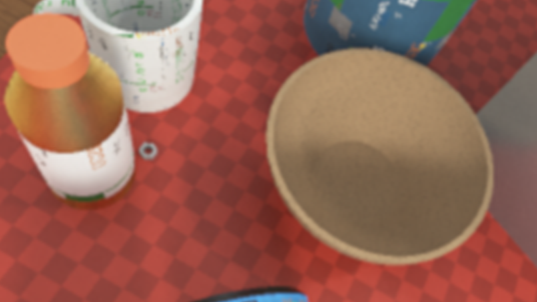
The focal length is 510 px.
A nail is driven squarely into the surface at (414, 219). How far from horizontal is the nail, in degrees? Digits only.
43
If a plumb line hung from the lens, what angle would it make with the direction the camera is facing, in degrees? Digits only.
28
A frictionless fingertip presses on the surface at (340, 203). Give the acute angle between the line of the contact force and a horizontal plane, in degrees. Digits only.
89
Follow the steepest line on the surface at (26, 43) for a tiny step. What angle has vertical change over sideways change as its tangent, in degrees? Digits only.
0
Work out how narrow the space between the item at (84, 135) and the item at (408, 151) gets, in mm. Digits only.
78
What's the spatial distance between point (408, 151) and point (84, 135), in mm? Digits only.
223
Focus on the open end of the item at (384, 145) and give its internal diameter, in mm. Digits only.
140
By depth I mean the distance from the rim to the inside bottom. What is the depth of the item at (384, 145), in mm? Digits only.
57
